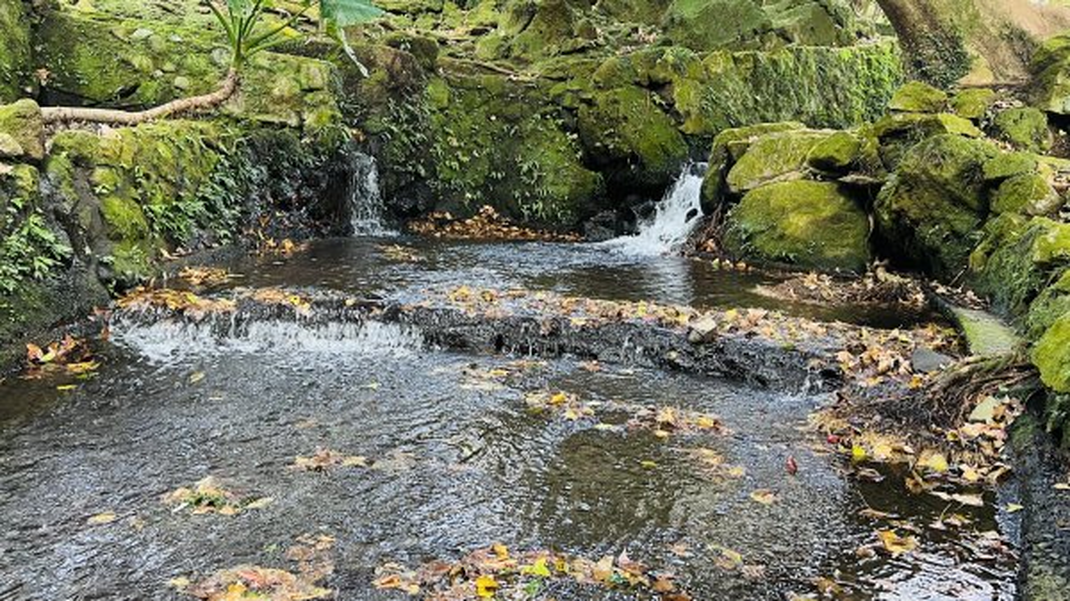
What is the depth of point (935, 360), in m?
6.379
